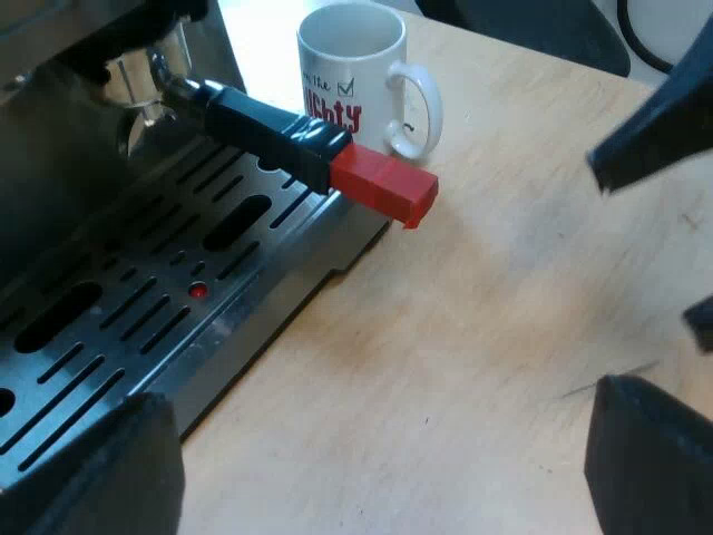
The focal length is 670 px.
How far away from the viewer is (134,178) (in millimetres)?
438

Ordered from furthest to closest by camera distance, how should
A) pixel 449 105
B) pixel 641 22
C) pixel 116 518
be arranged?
1. pixel 641 22
2. pixel 449 105
3. pixel 116 518

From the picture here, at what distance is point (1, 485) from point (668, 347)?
1.238 ft

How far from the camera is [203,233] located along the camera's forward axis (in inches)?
16.43

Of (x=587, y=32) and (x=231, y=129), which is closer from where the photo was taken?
(x=231, y=129)

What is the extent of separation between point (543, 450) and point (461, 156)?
260mm

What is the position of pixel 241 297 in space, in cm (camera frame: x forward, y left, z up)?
(38.6, 7.1, -0.7)

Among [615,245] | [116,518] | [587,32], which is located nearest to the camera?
[116,518]

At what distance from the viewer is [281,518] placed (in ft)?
1.178

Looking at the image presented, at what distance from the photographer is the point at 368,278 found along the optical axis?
0.467 metres

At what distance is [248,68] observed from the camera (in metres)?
0.637

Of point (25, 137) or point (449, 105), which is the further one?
point (449, 105)

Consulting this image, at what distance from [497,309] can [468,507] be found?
137 millimetres

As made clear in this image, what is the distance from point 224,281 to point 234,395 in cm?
7.0

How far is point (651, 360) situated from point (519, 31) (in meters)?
0.768

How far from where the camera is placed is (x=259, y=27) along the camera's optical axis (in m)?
0.684

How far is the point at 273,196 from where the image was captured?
437 mm

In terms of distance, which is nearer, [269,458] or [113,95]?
[113,95]

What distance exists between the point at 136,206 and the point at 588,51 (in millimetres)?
811

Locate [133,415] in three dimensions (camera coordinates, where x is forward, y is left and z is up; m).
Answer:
(0.104, 0.036, -0.020)

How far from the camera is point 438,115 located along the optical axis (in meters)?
0.489

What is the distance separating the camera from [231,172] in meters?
0.453

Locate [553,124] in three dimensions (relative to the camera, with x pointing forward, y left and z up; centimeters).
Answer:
(57.3, -15.8, 13.5)
